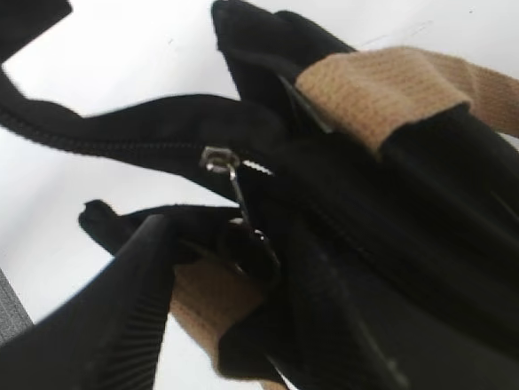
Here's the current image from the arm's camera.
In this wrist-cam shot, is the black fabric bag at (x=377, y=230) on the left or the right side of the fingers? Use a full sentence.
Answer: To center on the black fabric bag at (x=377, y=230), the arm must translate right.
